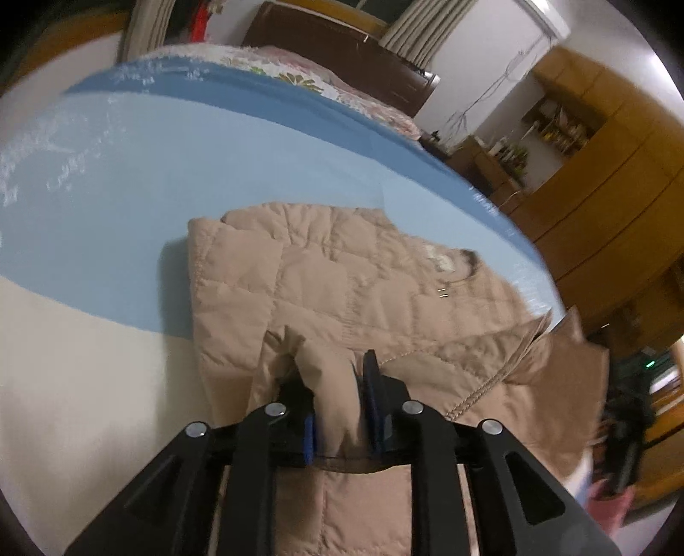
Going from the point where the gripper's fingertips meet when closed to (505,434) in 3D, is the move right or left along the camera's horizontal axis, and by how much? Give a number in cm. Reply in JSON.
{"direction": "right", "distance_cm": 4.9}

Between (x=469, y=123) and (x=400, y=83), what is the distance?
0.944 m

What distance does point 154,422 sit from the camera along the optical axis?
0.118m

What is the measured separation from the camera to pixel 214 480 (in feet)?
0.178

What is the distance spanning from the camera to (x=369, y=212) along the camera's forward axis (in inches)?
11.26

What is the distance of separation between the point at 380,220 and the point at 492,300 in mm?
206

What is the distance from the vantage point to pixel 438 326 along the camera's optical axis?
245 millimetres

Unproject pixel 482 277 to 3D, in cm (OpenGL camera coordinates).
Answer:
(20.9, 2.0, -34.8)

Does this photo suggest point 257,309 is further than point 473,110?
No

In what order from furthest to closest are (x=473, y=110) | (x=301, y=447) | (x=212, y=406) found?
(x=473, y=110) → (x=212, y=406) → (x=301, y=447)

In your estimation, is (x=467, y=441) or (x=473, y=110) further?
(x=473, y=110)

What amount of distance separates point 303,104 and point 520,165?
10.174 ft

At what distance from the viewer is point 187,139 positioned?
9.61 inches

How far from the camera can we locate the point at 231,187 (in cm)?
23.9

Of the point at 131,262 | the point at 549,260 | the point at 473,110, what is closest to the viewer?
the point at 131,262

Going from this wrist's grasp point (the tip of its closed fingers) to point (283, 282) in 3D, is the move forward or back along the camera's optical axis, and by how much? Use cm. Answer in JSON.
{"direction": "forward", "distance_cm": 4.7}

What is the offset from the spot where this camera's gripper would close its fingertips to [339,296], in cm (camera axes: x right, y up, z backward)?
(-0.1, 3.1, -7.0)

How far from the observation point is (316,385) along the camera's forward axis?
0.086m

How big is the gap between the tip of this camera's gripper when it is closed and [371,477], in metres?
0.097

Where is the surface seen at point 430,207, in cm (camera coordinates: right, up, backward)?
(15.7, 14.5, -42.3)

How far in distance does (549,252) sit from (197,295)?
2121 mm

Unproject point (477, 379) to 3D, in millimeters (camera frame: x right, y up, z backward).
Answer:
(91, -58, -151)

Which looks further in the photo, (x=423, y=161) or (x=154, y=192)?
(x=423, y=161)

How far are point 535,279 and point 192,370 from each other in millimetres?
780

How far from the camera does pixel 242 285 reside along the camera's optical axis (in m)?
0.159

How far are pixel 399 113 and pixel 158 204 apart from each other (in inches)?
98.06

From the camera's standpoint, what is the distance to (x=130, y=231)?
0.165m
